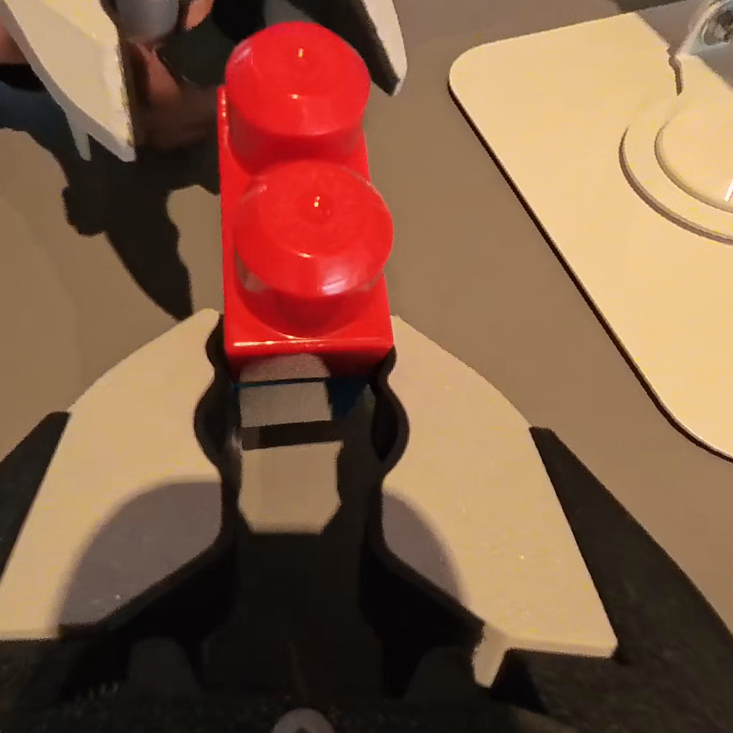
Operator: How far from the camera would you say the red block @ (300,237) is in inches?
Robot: 3.4 inches
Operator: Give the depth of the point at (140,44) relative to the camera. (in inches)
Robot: 7.2 inches
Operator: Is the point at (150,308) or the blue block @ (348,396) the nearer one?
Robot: the blue block @ (348,396)
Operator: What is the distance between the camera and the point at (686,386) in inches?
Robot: 7.7 inches
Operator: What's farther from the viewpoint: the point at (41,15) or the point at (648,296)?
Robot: the point at (648,296)
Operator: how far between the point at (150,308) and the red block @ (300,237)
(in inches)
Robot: 5.4 inches
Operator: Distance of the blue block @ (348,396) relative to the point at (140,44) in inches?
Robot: 5.9 inches
